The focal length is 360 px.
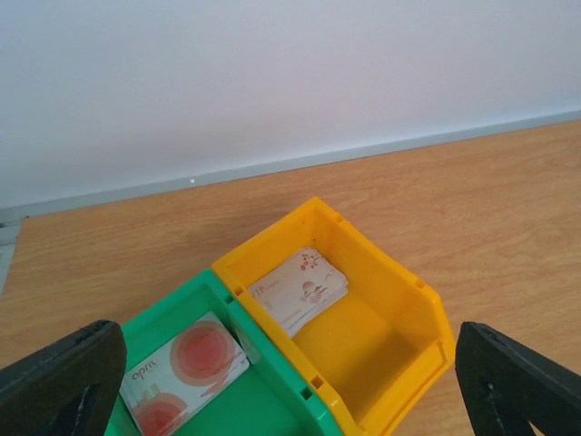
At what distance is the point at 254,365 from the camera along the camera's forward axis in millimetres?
299

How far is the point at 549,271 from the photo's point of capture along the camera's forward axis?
373mm

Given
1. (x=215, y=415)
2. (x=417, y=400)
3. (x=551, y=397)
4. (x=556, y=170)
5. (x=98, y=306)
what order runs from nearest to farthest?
(x=551, y=397), (x=417, y=400), (x=215, y=415), (x=98, y=306), (x=556, y=170)

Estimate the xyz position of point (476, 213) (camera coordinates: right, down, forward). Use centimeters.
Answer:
(22.6, -0.3, 42.3)

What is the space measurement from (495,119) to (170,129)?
464mm

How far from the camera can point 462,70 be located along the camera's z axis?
44.2cm

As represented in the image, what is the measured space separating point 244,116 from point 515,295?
0.35 meters

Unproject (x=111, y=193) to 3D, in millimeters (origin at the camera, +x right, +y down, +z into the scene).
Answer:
(-230, -28, 460)

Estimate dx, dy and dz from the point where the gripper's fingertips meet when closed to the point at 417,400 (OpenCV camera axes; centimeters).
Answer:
(9.9, 10.8, 17.5)

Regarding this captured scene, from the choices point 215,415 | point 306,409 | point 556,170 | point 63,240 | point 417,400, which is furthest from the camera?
point 556,170

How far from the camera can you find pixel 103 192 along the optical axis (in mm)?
463

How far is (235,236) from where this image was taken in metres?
0.41

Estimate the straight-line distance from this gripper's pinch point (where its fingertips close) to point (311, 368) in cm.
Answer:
16.1

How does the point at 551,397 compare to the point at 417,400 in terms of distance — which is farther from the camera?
the point at 417,400

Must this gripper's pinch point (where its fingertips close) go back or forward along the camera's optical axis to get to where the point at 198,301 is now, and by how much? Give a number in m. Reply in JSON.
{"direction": "forward", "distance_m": 0.198}

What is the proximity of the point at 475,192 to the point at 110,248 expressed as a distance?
0.44m

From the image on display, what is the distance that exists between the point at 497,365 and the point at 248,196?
38.3cm

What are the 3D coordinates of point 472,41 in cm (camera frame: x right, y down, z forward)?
(21.7, -20.4, 41.3)

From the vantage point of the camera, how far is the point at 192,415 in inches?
10.98

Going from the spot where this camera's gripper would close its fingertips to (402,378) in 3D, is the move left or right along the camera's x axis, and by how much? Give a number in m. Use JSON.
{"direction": "right", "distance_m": 0.087}

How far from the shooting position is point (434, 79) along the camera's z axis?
17.45 inches

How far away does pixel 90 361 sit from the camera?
79 millimetres

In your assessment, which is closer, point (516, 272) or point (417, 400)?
point (417, 400)

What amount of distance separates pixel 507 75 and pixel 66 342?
0.56 m

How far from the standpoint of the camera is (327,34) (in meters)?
0.37

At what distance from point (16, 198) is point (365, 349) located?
45.5 cm

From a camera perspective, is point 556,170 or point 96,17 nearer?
point 96,17
